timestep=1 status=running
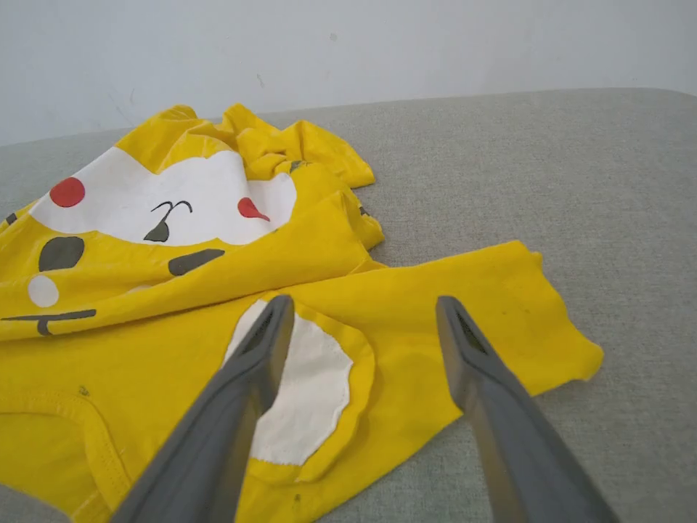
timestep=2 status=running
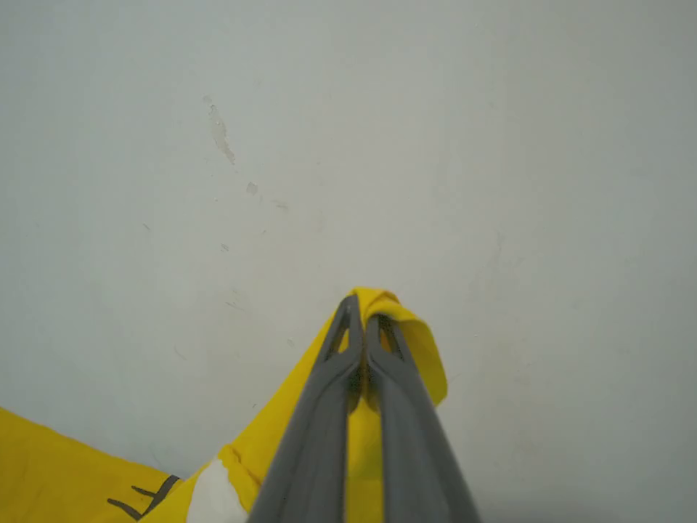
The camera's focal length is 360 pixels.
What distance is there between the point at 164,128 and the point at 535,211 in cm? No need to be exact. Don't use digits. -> Fifty centimetres.
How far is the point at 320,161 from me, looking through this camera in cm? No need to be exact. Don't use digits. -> Forty-seven centimetres.
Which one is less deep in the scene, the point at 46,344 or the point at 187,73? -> The point at 187,73.
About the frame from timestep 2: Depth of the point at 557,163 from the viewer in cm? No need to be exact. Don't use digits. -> Forty-two centimetres.
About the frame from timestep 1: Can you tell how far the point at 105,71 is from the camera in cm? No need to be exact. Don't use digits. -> Fifty-seven centimetres.
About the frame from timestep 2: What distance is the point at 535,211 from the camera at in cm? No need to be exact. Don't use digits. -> Forty-four centimetres.
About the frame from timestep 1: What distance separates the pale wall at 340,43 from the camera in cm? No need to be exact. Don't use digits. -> Fifty centimetres.
